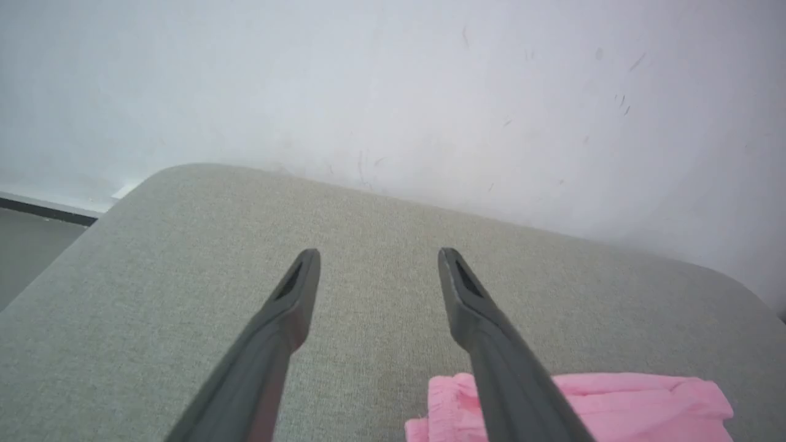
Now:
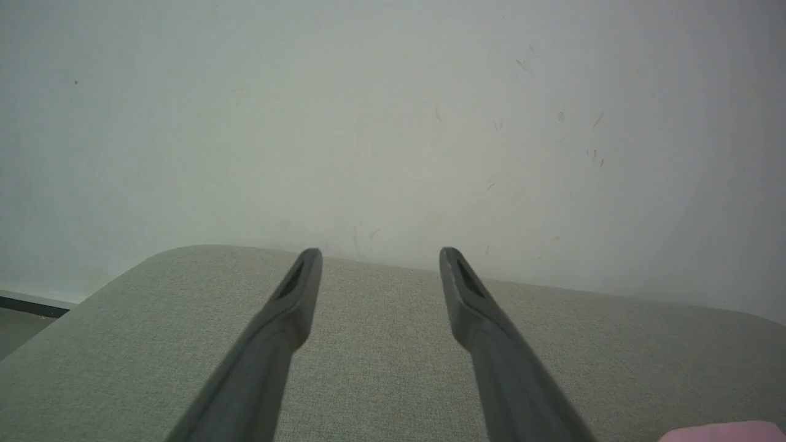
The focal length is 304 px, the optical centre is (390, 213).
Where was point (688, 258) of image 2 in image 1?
[678, 213]
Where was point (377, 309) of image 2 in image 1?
[382, 249]
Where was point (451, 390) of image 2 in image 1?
[445, 331]
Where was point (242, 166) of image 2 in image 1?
[241, 78]
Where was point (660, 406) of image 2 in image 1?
[617, 355]
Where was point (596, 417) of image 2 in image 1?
[562, 361]
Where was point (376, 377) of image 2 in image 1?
[381, 316]
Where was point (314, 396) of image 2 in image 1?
[329, 331]
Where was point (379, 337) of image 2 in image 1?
[385, 278]
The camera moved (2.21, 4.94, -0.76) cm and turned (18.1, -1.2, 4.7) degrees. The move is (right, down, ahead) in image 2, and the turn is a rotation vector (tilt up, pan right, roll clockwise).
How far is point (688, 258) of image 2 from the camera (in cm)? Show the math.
Match in image 1: (678, 213)
Lens distortion: too large to triangulate
Depth by eye ≈ 58.9 cm
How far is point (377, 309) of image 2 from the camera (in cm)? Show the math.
Match in image 1: (382, 249)
Lens distortion: small
With the camera's turn undone = (382, 249) rotated by (-18.1, 1.2, -4.7) degrees = (395, 354)
Disparity in y = 354 - 309 = 45 px
Pixels from centre = 354 - 213 = 141 px
Depth = (focal length * move down - pixels from centre * move ahead) / disparity = (304 * 4.94 - 141 * (-0.76)) / 45 = (1501.76 - (-107.16)) / 45 = 1608.92 / 45 = 35.8 cm
